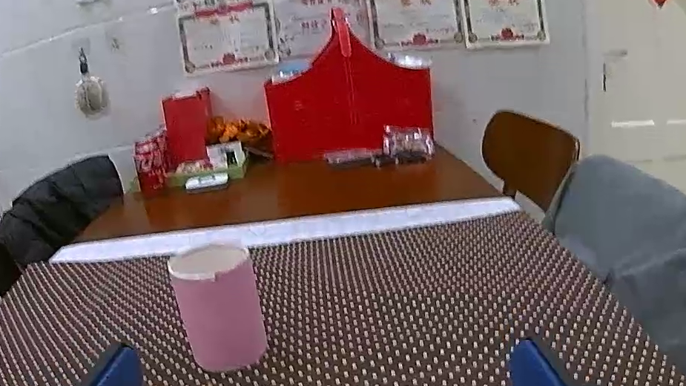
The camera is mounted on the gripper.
> Poking the pink cup so it moves toward the image's vertical centre line: right or left side?
[1] left
[2] right
[1] left
> If you had to point to where the pink cup isn't, would you point right or left of centre?
[1] right
[2] left
[1] right
